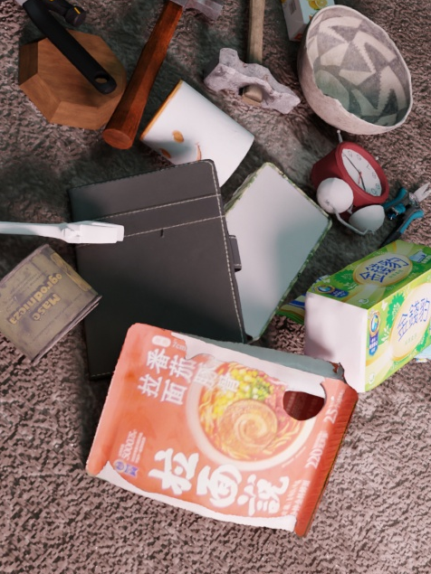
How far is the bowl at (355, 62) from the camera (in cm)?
108.1
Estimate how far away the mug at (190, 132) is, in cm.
93.9
